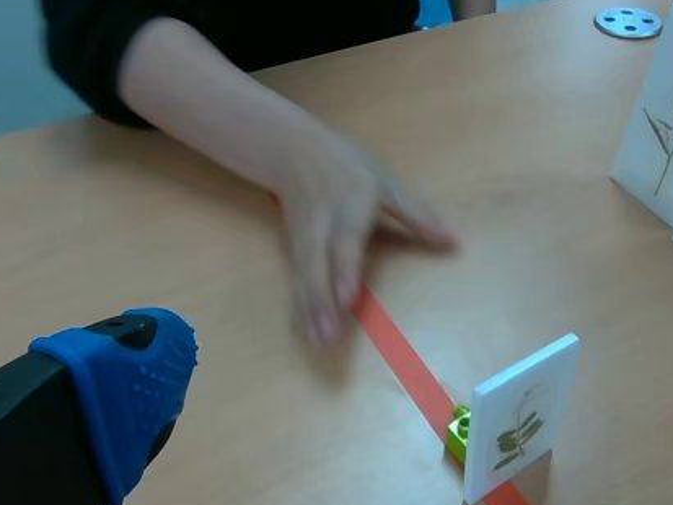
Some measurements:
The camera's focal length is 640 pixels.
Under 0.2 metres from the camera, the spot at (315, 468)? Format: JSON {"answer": false}
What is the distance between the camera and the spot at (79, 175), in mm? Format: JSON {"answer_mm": 552}
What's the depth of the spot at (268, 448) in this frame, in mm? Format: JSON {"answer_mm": 356}
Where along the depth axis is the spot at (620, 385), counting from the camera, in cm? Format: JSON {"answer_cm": 37.1}
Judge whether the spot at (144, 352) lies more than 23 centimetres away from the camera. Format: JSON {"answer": false}
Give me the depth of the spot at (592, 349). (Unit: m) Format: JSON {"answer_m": 0.392}
